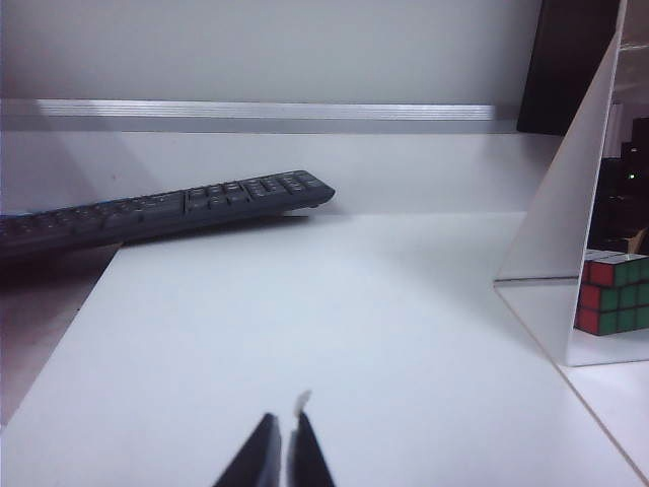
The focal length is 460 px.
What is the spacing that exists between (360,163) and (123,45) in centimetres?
30.8

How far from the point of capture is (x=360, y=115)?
1.876 feet

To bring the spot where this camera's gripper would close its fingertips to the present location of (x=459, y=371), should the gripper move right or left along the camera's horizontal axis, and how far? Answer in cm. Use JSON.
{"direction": "right", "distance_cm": 8.9}

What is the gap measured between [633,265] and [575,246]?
7.0 cm

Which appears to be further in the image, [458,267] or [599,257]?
[458,267]

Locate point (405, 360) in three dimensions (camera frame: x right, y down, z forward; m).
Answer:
(0.047, 0.075, 0.300)

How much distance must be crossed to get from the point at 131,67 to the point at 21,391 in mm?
394

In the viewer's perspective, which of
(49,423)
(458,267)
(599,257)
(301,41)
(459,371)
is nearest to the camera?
(49,423)

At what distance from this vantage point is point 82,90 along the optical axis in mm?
543

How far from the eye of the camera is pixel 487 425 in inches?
10.00

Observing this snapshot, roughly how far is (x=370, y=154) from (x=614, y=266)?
318 millimetres

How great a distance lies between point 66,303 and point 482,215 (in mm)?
436

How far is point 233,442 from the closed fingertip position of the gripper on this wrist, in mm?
160

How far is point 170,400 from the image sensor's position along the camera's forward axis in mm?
260

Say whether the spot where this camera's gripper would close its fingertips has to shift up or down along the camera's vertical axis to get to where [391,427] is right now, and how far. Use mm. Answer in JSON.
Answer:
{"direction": "down", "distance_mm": 61}

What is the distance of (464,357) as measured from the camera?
30.5cm

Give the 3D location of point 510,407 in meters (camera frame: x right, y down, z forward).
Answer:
(0.102, 0.094, 0.267)

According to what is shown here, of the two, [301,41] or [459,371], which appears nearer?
[459,371]

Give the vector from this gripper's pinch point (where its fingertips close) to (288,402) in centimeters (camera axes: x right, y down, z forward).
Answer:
(-1.6, 5.2, 16.7)

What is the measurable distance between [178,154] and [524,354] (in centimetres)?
44.2

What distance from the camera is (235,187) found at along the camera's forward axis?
1.724ft

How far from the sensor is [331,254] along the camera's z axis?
43.4 cm

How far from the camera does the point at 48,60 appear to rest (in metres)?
0.52

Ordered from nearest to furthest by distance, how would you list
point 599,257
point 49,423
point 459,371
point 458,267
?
point 49,423, point 459,371, point 599,257, point 458,267

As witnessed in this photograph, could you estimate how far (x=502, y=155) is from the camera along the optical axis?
0.58 metres

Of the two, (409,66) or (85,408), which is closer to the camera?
(85,408)

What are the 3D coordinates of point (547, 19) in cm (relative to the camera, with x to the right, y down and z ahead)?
(23.4, -24.6, 50.6)
